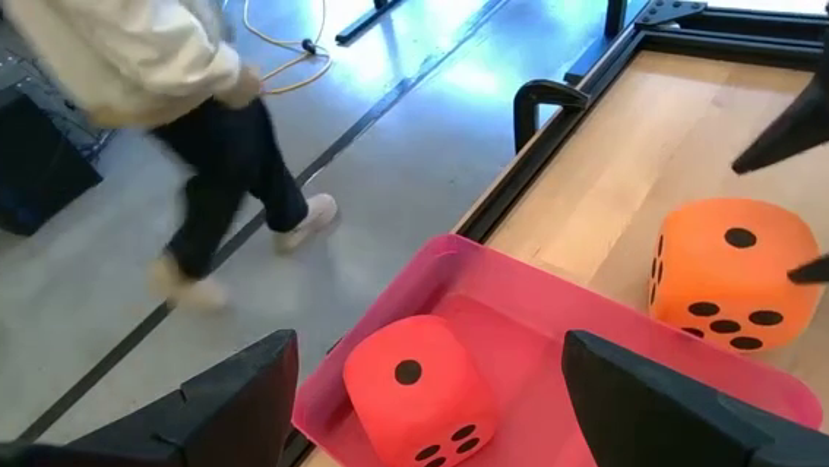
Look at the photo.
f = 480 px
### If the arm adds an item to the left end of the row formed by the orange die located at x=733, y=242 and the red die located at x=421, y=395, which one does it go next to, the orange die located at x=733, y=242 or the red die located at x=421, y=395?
the red die

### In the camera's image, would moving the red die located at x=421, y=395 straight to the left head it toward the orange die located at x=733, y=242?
no

